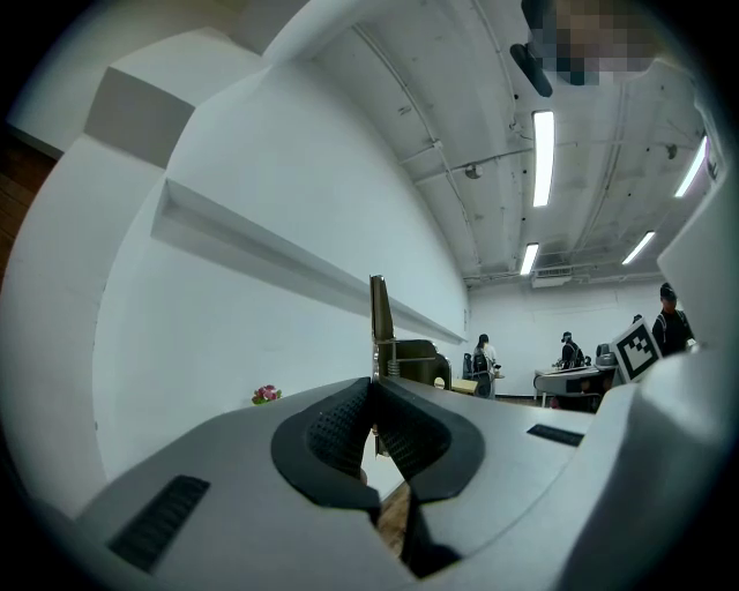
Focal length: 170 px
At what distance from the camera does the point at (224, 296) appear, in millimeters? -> Looking through the camera, the point at (224, 296) is about 582mm away.
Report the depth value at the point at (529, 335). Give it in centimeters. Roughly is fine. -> The point at (529, 335) is at a depth of 375cm.
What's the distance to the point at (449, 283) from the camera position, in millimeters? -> The point at (449, 283) sits 2973mm from the camera.
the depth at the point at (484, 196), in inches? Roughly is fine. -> In camera coordinates, the point at (484, 196) has a depth of 88in.
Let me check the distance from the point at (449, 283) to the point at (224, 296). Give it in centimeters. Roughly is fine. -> A string stretched from the point at (449, 283) to the point at (224, 296) would measure 313cm.
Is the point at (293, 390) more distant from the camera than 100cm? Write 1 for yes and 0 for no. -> 0
